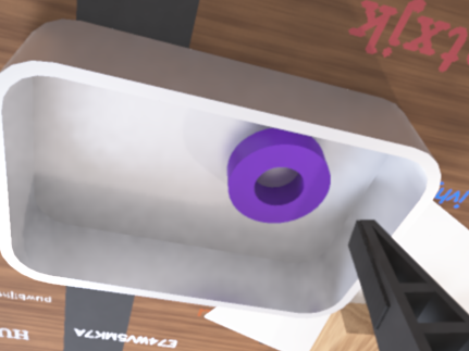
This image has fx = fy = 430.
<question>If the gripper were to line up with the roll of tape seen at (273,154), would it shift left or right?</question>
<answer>Looks like right.</answer>
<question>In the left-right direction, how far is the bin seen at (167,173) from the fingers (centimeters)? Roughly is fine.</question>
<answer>Roughly 2 cm to the left.</answer>
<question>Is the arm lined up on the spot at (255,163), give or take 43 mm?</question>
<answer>no</answer>
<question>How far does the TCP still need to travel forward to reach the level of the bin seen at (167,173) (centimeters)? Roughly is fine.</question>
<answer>Approximately 15 cm.</answer>
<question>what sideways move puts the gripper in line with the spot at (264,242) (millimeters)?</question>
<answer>Should be 54 mm to the right.</answer>
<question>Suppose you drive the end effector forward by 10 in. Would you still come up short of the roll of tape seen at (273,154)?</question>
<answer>no</answer>
